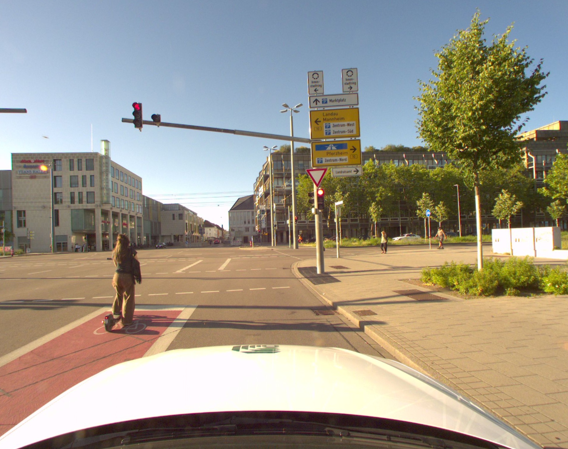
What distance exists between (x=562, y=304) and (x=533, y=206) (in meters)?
83.5

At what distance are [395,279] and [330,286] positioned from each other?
215 centimetres

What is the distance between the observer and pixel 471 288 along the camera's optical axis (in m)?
6.80

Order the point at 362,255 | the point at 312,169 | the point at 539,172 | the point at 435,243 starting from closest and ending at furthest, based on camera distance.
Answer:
the point at 312,169
the point at 362,255
the point at 435,243
the point at 539,172

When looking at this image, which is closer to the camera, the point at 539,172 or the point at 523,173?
the point at 523,173

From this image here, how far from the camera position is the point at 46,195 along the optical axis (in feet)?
182

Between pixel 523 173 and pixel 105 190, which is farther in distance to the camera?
pixel 523 173

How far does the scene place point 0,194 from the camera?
2123 inches

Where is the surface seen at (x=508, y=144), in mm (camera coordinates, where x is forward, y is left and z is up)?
(7601, -5266, 1842)

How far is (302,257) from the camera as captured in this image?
19900 mm

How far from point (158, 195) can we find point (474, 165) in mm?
31207

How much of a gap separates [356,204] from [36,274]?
212 feet

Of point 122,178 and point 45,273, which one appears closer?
point 45,273

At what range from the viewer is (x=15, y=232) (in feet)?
177

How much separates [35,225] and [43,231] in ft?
6.39

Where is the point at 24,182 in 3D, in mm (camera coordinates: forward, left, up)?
(54780, 54420, 8702)

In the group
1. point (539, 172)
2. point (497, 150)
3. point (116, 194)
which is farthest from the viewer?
point (539, 172)

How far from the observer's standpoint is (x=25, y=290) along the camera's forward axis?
7.75 m

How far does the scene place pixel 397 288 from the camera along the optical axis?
7733 millimetres

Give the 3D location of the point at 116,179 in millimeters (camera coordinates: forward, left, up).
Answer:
(66581, 41256, 10807)

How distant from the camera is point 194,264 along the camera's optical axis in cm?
1581

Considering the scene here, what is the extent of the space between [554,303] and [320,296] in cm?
428

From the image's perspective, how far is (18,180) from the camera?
54465mm
